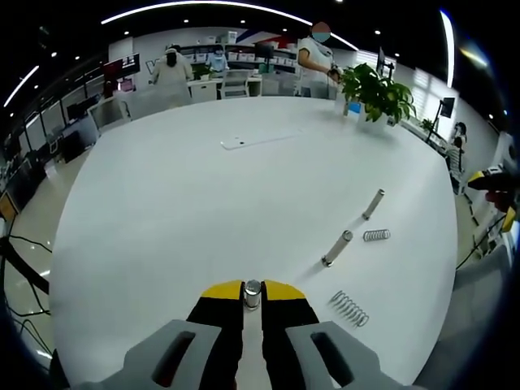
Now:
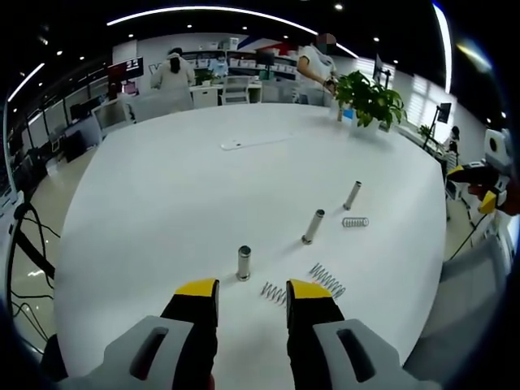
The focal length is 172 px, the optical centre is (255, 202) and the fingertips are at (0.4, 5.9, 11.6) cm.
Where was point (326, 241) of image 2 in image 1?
[347, 261]
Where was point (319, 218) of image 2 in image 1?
[346, 241]
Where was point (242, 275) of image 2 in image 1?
[250, 305]
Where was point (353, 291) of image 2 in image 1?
[375, 317]
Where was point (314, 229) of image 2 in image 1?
[337, 252]
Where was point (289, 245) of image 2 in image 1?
[308, 268]
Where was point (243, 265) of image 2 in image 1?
[250, 299]
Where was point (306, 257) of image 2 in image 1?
[327, 283]
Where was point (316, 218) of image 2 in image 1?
[342, 240]
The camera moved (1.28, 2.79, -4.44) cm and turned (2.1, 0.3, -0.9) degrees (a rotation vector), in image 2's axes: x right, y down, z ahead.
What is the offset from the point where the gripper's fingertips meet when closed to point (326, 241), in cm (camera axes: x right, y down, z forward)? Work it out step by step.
Match in image 1: (347, 261)
Lens distortion: too large to triangulate
Depth by eye: about 23.6 cm
Right of the camera: about 10.5 cm
Down from the camera: about 5.8 cm
Offset = (right, down, depth) - fingertips = (10.5, 5.8, 23.6) - (0.4, 5.9, 11.6) = (10.1, -0.1, 12.0) cm
Would the fingertips close on that exact spot? no
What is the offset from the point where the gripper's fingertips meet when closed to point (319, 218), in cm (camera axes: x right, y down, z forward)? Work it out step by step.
Match in image 1: (346, 241)
Lens distortion: too large to triangulate
Depth by eye: about 19.7 cm
Right of the camera: about 7.7 cm
Down from the camera: about 1.9 cm
Offset = (right, down, depth) - fingertips = (7.7, 1.9, 19.7) - (0.4, 5.9, 11.6) = (7.3, -4.0, 8.1) cm
Would the fingertips close on that exact spot? no
